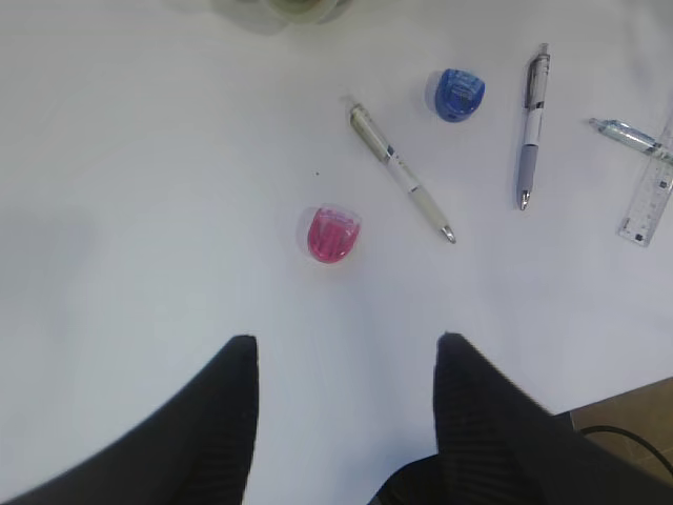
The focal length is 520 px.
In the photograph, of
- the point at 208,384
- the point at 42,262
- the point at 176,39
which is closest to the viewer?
the point at 208,384

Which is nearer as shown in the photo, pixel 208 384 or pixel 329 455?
pixel 208 384

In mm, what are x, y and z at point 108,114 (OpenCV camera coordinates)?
(-180, -95, 411)

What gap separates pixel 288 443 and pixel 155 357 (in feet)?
0.391

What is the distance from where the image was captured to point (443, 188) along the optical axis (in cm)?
43.2

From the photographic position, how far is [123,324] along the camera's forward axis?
39.1 centimetres

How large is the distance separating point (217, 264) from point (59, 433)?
16.3 cm

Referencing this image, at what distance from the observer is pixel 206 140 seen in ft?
1.367

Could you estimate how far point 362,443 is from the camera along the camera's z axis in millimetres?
397

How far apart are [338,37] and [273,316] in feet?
0.785

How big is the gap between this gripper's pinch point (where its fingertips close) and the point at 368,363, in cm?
29.4

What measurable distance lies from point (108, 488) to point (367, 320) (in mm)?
352

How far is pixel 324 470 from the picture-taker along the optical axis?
1.284 ft

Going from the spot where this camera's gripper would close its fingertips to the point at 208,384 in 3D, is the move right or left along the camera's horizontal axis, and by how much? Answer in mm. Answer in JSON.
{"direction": "left", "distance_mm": 25}

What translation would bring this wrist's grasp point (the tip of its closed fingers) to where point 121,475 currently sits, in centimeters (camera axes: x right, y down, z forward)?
(-3.0, -0.1, -5.3)

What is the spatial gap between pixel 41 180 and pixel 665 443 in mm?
1273

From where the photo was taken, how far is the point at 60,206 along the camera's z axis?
39.8 centimetres

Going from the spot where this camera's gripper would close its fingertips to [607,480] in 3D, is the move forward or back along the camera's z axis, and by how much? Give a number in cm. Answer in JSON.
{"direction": "back", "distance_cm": 5.5}

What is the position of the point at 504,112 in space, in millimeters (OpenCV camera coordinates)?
(144, -106, 447)

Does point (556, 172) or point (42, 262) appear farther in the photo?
point (556, 172)

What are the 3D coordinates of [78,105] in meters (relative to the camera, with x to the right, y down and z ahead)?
(-0.203, -0.102, 0.410)

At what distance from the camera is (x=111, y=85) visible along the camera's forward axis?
0.415 m

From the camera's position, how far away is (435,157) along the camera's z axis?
0.435 metres

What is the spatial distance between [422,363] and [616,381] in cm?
16.2

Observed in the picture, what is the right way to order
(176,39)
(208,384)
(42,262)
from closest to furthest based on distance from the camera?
(208,384), (42,262), (176,39)

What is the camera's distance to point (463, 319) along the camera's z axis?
0.418 meters

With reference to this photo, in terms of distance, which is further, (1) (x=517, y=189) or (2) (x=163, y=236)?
(1) (x=517, y=189)
